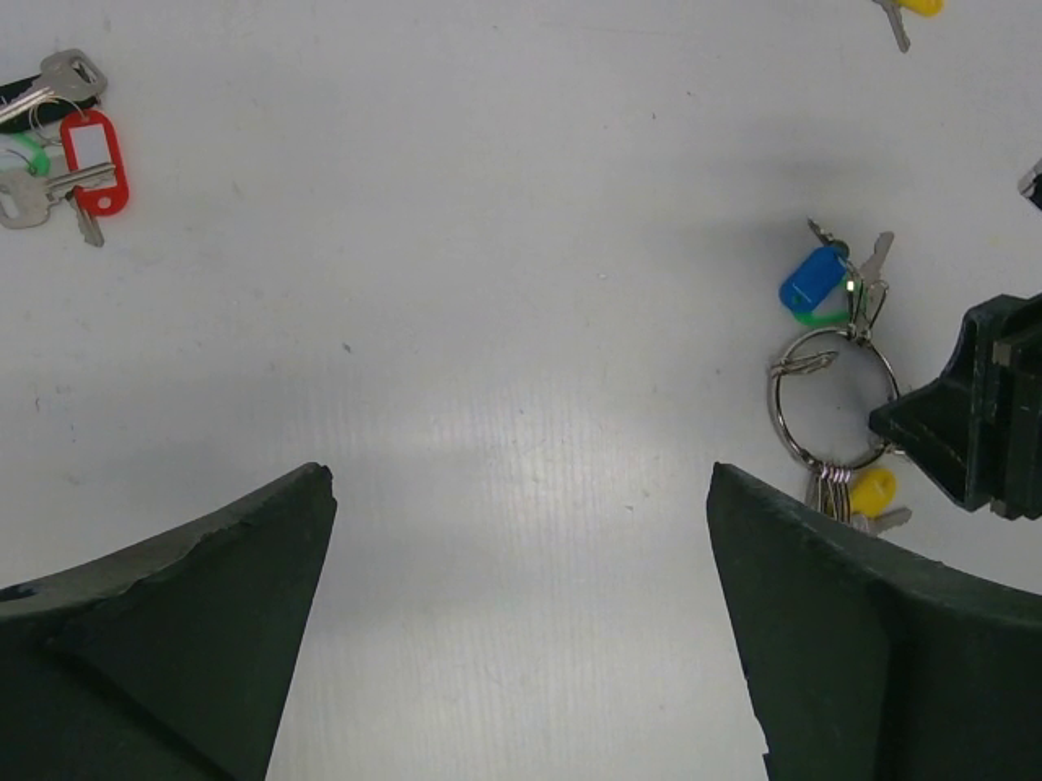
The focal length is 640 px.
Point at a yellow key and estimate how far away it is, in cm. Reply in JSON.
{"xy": [873, 492], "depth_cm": 35.7}
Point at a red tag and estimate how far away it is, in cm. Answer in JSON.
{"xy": [88, 134], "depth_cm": 28.3}
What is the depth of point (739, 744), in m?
0.331
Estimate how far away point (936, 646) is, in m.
0.065
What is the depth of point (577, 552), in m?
0.320
